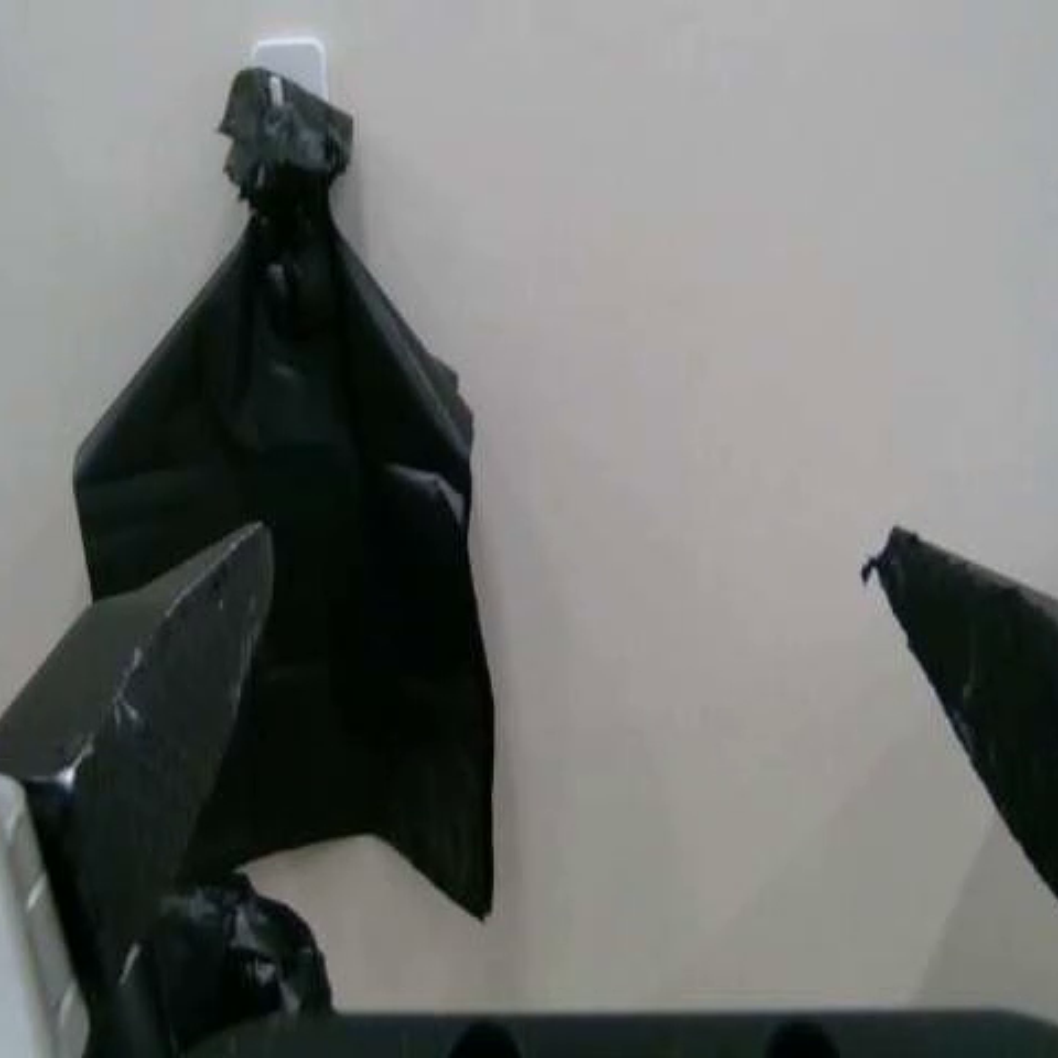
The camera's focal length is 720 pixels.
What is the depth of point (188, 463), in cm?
47.7
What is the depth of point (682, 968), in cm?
58.3
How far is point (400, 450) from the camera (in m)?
0.469
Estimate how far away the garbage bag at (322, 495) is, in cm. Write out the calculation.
Physical span ≈ 25.4 cm
Edge pixels: (79, 514), (470, 484)
Apparent span = √((470 - 79)² + (514 - 484)²) = 392 px
Depth = focal length × physical span / apparent span = 720 × 25.4 / 392 = 46.7 cm
